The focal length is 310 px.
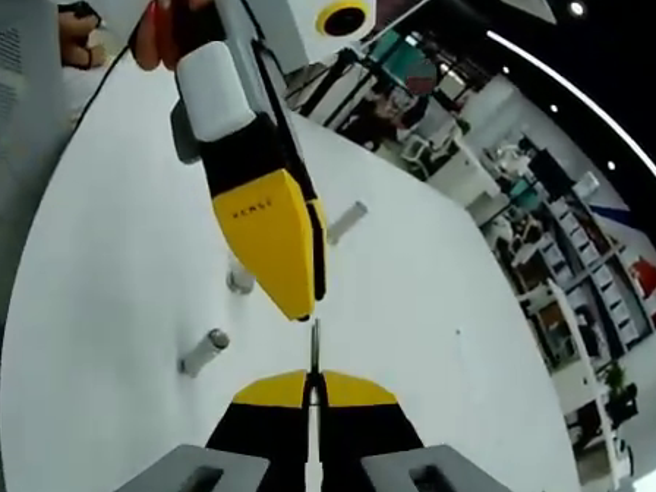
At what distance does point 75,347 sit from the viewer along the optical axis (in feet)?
0.48

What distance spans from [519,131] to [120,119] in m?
6.27

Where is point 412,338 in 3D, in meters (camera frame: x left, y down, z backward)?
(-0.114, 0.125, -0.396)

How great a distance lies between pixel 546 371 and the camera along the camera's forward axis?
765mm

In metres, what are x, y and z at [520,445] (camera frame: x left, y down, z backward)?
(-0.381, 0.384, -0.419)

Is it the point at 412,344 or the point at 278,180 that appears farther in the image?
the point at 412,344

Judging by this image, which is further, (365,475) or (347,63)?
(347,63)

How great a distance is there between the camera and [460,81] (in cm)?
511.3

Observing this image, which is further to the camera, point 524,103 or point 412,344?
point 524,103

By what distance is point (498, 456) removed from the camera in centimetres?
36.0

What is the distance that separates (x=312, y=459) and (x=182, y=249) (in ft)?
0.69

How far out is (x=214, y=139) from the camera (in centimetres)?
9.0

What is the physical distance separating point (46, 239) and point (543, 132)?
6.49 metres

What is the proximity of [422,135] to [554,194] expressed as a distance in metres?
2.10

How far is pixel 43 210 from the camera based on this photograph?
17.4 cm

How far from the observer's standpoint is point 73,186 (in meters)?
0.21

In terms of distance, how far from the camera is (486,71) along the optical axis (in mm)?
4858

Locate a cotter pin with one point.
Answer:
[314, 341]
